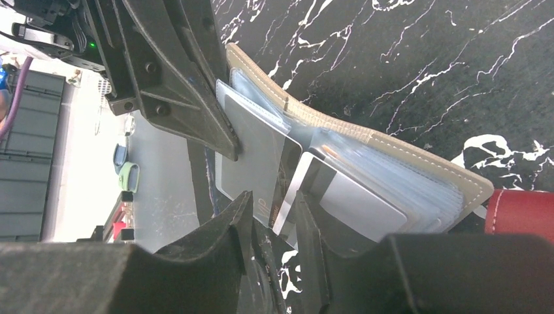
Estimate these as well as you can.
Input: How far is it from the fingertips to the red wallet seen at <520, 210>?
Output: Measured at the fingertips, my distance to the red wallet seen at <520, 210> is 0.109m.
